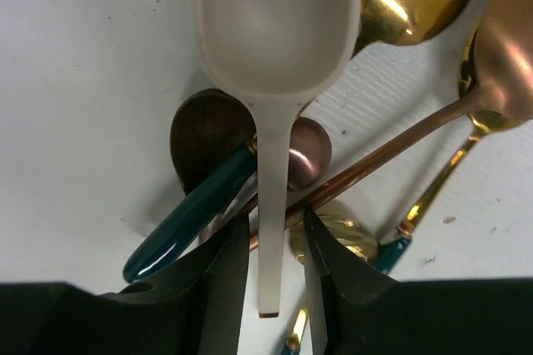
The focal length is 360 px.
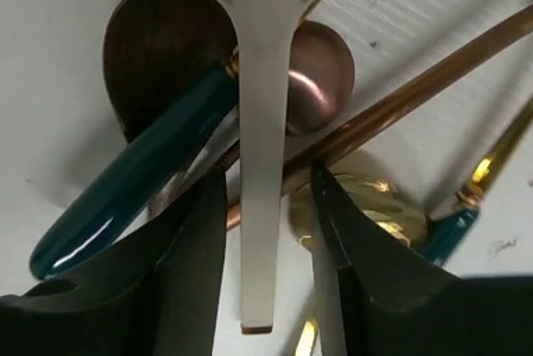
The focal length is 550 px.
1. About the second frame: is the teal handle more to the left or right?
Left
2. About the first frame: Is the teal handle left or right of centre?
Left
